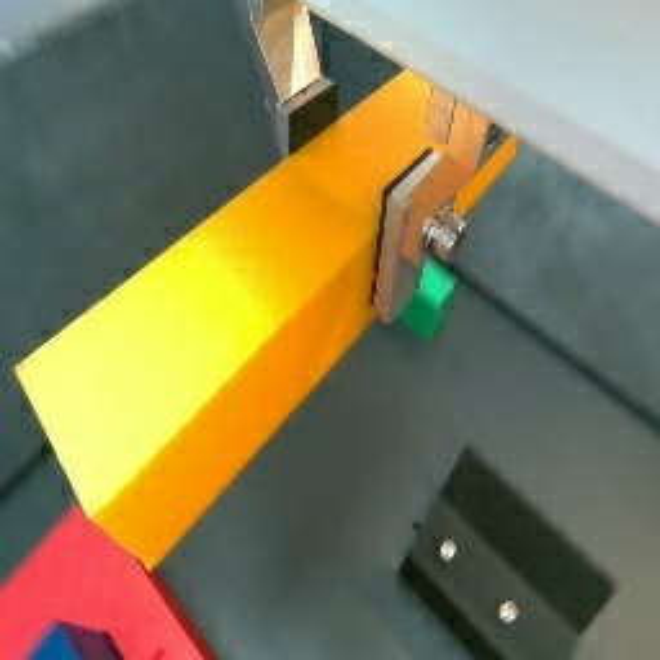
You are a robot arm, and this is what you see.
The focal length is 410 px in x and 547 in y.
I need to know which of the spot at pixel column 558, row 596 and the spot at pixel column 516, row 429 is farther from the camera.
spot at pixel column 516, row 429
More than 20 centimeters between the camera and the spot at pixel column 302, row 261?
no
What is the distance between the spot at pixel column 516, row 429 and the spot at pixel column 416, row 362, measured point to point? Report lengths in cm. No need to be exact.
10
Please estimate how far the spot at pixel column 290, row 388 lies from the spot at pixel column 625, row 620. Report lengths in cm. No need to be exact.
32
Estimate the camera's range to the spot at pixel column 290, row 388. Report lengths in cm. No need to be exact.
13
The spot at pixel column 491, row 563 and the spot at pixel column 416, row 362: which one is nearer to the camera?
spot at pixel column 491, row 563
